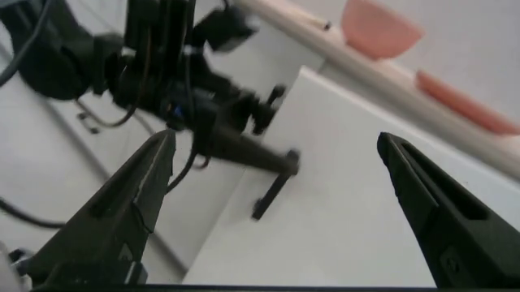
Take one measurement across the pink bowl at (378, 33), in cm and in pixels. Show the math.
Actual span ≈ 12.2 cm
Opposite edges: (344, 14), (407, 49)
Apparent span = √((407 - 344)² + (49 - 14)²) = 72 px
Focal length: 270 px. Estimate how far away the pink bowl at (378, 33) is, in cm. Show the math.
Depth = focal length · actual span / apparent span = 270 · 12.2 / 72 = 45.8 cm
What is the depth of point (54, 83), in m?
0.256
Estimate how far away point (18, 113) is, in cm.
100.1
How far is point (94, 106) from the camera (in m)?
0.836
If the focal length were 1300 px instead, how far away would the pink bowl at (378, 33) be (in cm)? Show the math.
Depth = focal length · actual span / apparent span = 1300 · 12.2 / 72 = 220.3 cm
